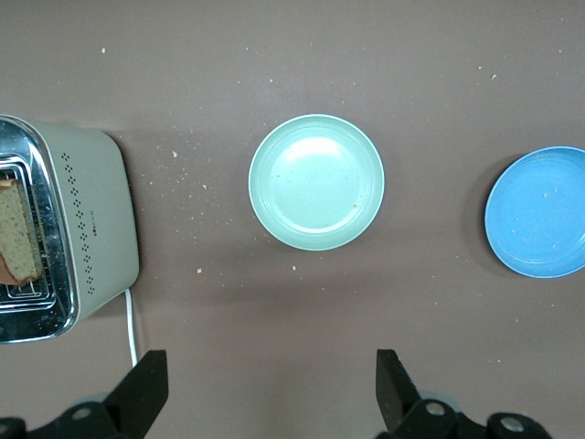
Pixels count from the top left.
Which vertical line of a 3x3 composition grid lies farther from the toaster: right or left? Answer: right
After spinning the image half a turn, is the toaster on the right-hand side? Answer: yes
